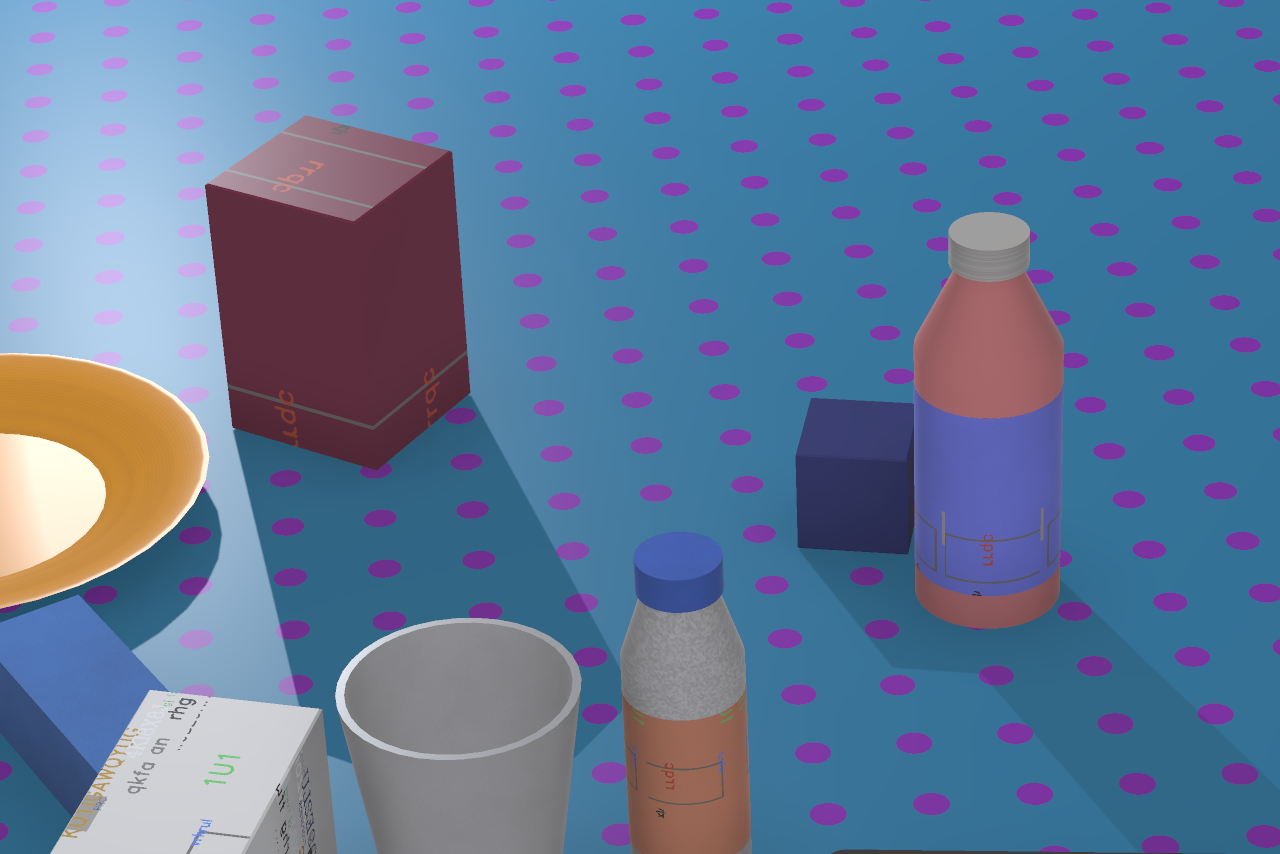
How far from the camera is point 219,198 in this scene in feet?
5.13

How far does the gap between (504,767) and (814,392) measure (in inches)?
15.73

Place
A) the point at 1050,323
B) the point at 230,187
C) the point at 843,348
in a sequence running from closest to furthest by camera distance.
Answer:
the point at 1050,323
the point at 230,187
the point at 843,348

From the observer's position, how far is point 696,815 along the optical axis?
1.32 m

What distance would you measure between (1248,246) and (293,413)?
0.44 m

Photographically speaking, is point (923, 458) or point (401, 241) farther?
point (401, 241)

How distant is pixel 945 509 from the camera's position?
145.3cm

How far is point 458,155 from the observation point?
1.83 metres

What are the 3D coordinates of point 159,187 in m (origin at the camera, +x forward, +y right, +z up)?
(1.818, -0.227, 0.113)

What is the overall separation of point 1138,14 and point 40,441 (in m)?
0.63

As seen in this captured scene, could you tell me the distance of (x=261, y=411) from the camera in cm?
161.0

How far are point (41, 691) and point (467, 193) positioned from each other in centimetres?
47.3

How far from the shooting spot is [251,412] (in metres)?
1.61

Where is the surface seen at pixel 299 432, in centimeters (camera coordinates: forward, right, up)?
(160.4, -14.2, -0.2)

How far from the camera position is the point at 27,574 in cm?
152.1

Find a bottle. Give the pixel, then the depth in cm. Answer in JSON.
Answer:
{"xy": [684, 704], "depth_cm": 129.4}

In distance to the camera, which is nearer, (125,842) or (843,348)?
(125,842)

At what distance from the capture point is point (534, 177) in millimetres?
1811
